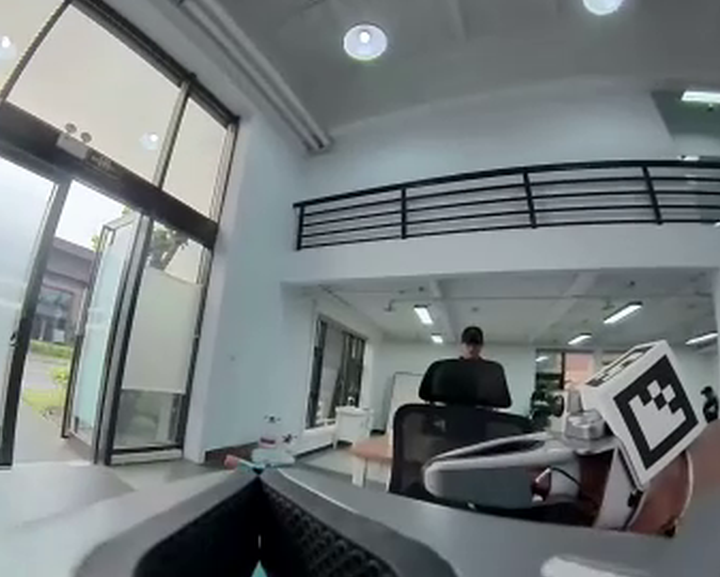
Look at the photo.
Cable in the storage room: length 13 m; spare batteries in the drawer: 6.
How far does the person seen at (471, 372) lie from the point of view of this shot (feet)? around 4.1 ft
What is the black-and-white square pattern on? The pattern is on the side of a white cube.
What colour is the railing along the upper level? The railing is black.
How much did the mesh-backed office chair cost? The photo can't show its price.
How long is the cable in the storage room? 13 m
